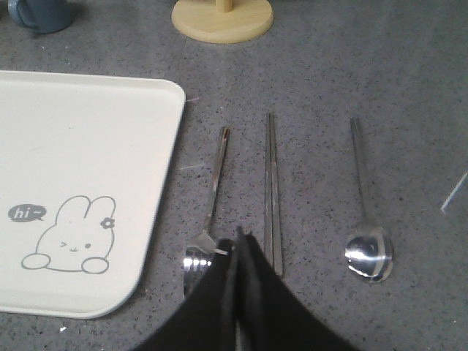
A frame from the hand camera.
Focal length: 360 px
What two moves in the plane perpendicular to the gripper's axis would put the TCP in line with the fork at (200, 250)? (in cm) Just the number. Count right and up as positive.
(-2.9, -9.2)
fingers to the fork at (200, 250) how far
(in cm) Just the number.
17.5
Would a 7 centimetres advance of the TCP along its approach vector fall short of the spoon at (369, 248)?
yep
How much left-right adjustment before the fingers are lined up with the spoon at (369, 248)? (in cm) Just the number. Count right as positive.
+10.5
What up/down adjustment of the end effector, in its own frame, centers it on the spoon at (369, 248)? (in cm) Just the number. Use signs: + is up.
-9.0
